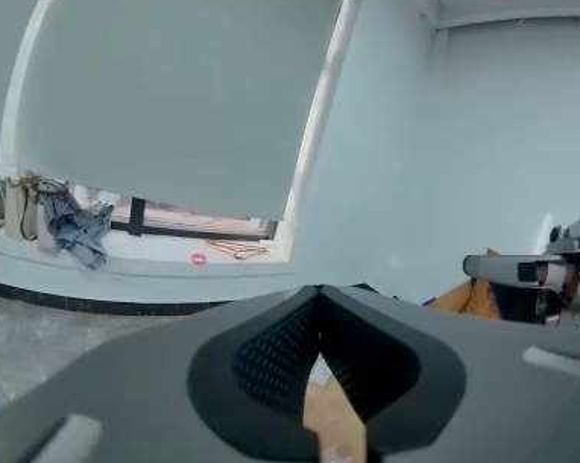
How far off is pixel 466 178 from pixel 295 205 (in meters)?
1.37

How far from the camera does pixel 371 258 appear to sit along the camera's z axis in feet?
6.77

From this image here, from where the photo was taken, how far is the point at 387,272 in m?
2.07

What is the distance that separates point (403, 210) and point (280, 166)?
122.4cm

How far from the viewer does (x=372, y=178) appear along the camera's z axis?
1.67m

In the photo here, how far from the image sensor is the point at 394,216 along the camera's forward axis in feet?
6.55

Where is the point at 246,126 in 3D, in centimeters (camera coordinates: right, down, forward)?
(-27.0, -60.7, 125.1)

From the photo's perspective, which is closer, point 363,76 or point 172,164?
point 172,164

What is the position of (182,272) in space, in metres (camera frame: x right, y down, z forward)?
(-0.590, 0.242, 1.262)

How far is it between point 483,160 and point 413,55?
1088 mm

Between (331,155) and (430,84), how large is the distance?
133.0cm

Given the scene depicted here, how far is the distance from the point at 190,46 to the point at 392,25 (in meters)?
1.51

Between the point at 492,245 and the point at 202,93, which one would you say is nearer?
the point at 202,93

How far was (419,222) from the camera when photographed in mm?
1810

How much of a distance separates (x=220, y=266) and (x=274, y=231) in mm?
520

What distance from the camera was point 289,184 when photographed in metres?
1.54

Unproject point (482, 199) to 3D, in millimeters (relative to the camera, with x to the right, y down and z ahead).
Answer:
(1437, -167, 1373)

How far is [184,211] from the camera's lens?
156.4 cm

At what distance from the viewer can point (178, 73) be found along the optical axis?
96.3 centimetres

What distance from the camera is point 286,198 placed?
157.9 centimetres

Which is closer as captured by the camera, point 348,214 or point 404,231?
point 348,214
